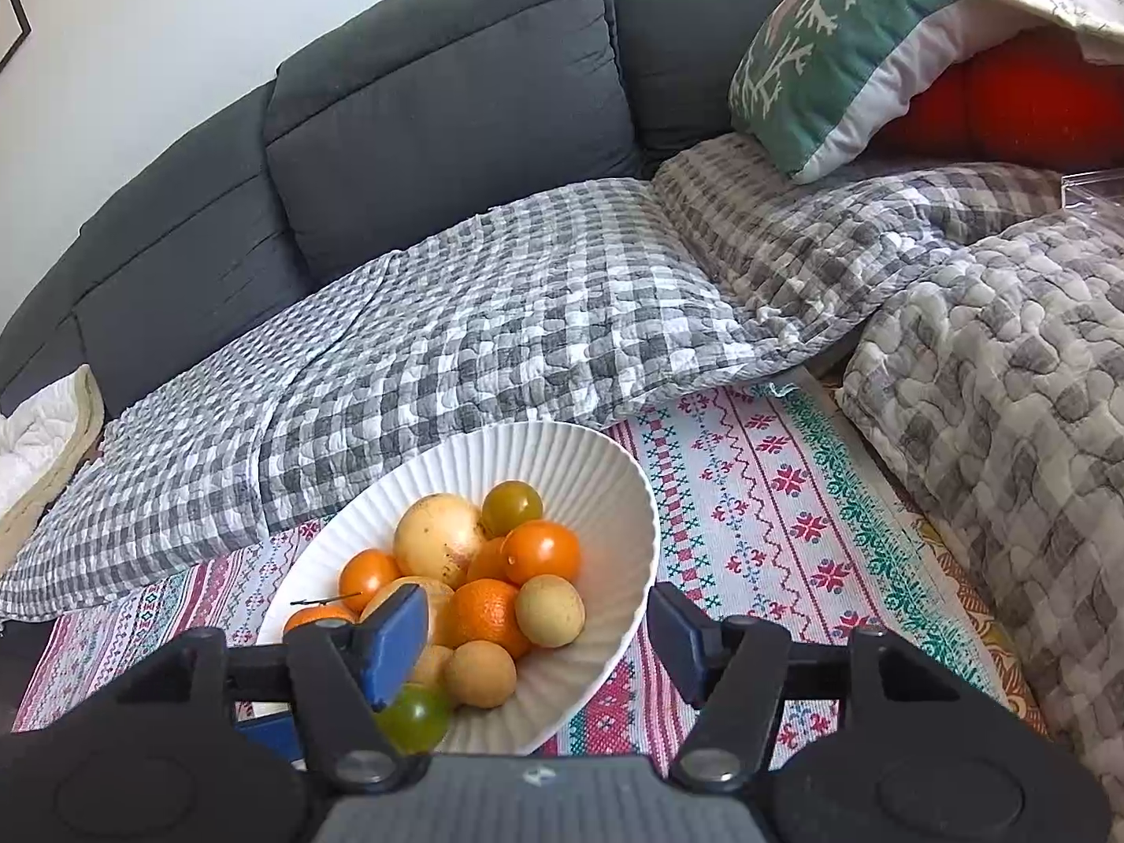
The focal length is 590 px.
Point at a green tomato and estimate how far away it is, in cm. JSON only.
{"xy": [512, 502], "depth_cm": 27.3}
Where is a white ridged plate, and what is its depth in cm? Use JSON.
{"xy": [591, 488], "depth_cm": 27.1}
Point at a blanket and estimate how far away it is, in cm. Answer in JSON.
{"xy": [1011, 388], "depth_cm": 17.1}
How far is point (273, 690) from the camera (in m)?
0.08
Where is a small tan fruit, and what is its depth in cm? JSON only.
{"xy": [477, 673], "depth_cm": 20.4}
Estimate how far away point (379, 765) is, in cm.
5.6
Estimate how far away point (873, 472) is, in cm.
23.7
